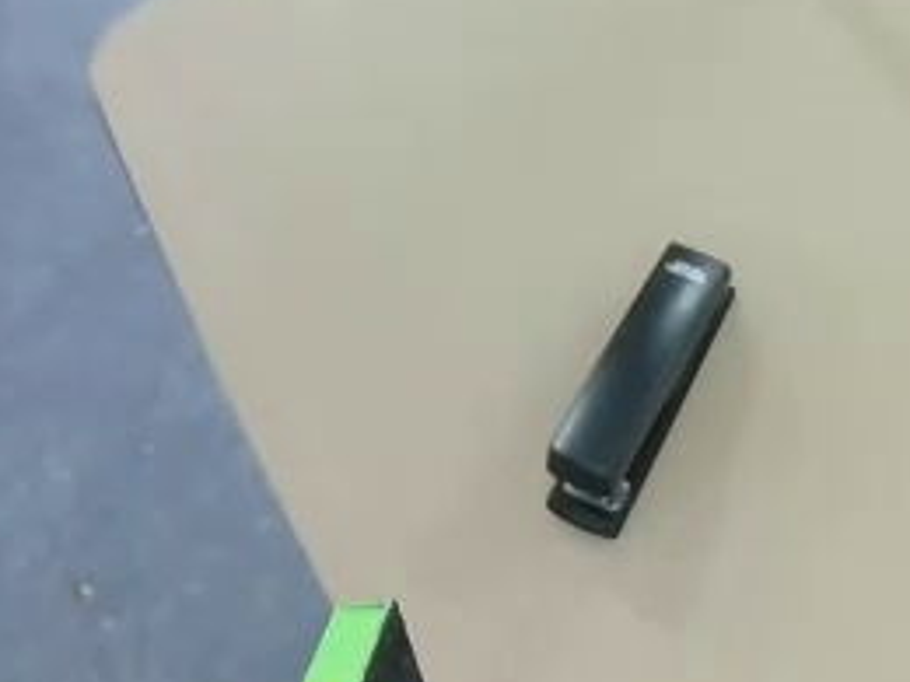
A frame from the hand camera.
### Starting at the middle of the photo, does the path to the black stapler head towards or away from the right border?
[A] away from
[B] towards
[B] towards

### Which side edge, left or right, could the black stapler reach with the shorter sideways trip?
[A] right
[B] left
[A] right

